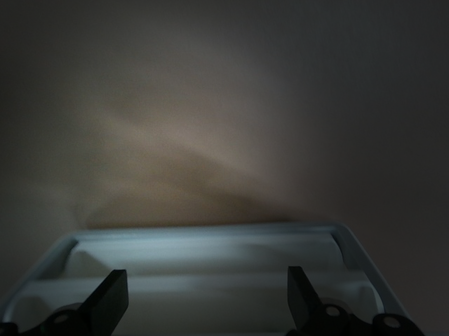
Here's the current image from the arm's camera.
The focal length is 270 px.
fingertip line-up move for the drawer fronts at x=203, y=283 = 0.006 m to the left, 0.021 m down
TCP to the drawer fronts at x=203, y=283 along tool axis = 0.028 m
